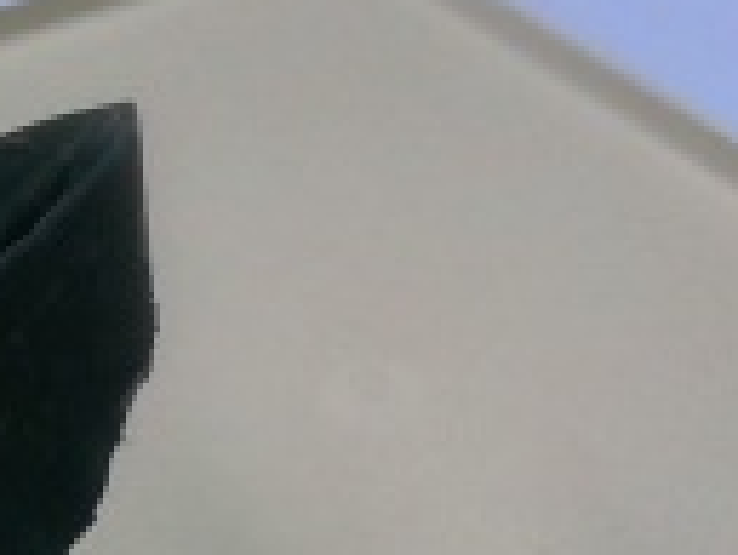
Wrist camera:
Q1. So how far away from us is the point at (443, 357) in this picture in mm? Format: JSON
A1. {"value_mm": 299}

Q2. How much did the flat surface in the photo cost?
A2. The photo can't show that.

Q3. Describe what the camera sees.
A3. A plain greyish-beige surface fills most of the view, with a darker rim along its edges at the top. A dark, nearly black shape with an uneven edge comes in from the left, and pale blue shows beyond the rim at the upper right. The picture is rather blurry.

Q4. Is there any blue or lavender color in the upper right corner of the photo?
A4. Yes, the upper right corner is a pale blue-lavender color.

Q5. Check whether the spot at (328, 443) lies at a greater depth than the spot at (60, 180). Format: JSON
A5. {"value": true}

